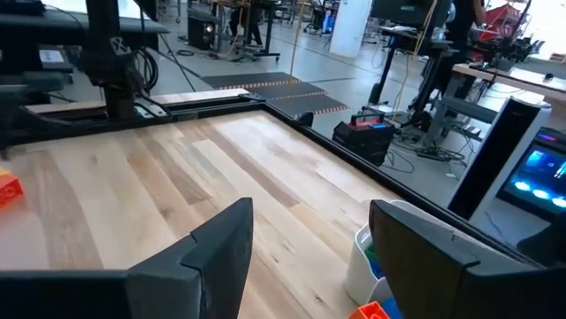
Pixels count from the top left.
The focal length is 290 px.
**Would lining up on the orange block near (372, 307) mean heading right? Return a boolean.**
True

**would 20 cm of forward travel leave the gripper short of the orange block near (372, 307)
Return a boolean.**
False

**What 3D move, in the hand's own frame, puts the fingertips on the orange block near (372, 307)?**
Right by 6.8 cm / down by 16.4 cm / forward by 10.5 cm

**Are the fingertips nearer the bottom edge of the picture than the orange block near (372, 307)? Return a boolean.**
False

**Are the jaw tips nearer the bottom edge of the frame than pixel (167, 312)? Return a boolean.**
False

